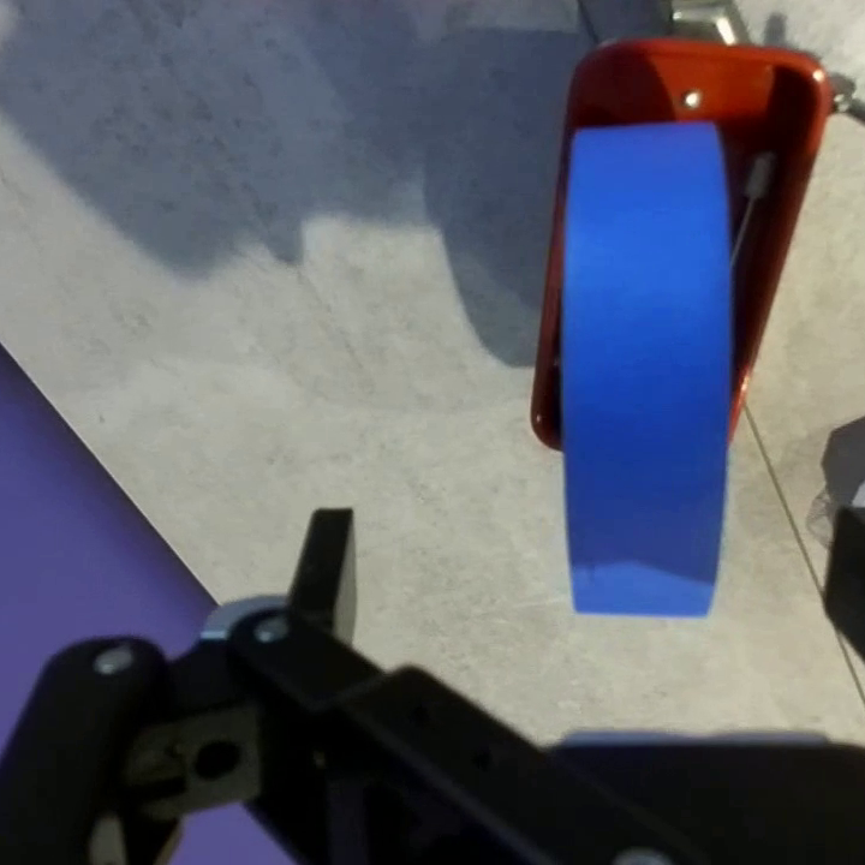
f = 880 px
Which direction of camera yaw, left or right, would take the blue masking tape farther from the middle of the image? Left.
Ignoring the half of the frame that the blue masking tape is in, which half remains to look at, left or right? Left.
